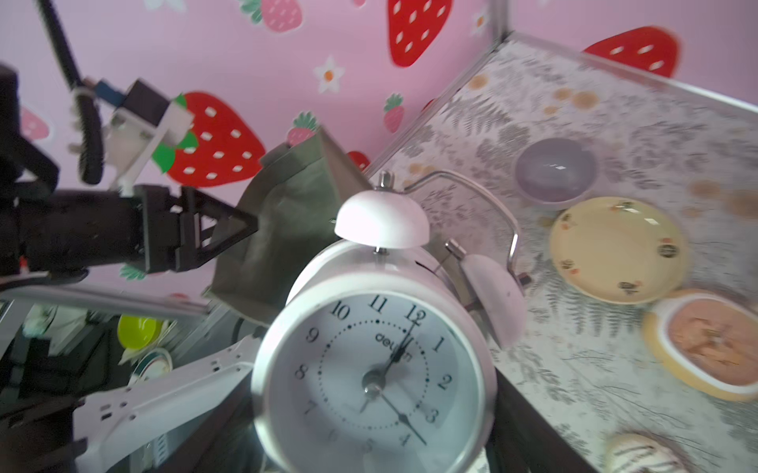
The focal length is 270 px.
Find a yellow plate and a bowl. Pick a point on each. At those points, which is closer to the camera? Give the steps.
Yellow plate: at (620, 252), depth ≈ 38.7 cm
Bowl: at (138, 330), depth ≈ 69.3 cm
Compare the depths: 38.7 < 69.3
Answer: yellow plate
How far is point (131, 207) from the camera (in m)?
0.204
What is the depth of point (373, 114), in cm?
62.7
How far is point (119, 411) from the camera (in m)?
0.264
